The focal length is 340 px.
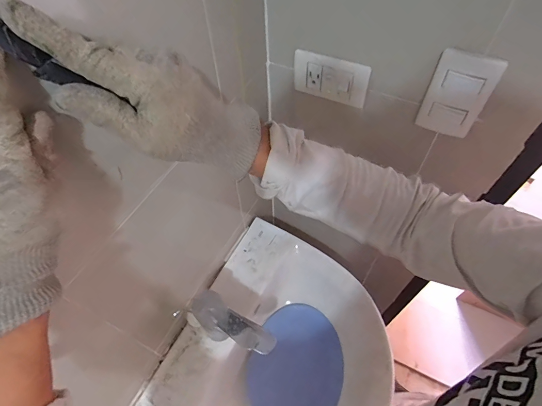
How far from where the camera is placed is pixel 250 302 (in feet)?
2.300

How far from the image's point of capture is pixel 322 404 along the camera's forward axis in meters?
0.654

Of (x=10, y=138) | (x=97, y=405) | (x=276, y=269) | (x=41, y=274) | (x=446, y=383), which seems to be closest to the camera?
(x=10, y=138)

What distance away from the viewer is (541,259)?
0.261 m

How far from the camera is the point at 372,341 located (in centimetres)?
63.3

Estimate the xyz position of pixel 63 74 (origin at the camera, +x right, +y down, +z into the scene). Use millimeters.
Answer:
(-142, -88, 229)

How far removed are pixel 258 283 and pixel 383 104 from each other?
0.419 m

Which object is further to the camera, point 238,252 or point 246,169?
point 238,252

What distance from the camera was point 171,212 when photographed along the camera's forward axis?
2.259ft

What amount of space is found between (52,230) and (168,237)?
44.5 centimetres

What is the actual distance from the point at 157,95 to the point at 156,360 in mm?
523

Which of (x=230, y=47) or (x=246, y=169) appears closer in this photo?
(x=246, y=169)

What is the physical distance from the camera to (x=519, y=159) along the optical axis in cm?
45.1

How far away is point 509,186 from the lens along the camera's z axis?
0.479 meters

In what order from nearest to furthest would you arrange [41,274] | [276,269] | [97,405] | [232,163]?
[41,274], [232,163], [97,405], [276,269]

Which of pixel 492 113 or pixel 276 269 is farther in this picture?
pixel 276 269

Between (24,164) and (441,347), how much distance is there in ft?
5.075

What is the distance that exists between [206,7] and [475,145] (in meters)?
0.386

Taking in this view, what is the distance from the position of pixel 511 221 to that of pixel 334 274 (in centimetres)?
43.8

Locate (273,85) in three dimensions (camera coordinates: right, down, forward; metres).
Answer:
(0.004, -0.197, 0.564)

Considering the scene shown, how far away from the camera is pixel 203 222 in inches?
28.42

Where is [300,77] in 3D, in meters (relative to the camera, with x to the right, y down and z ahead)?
(0.046, -0.195, 0.519)

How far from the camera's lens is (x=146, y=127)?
25.3cm
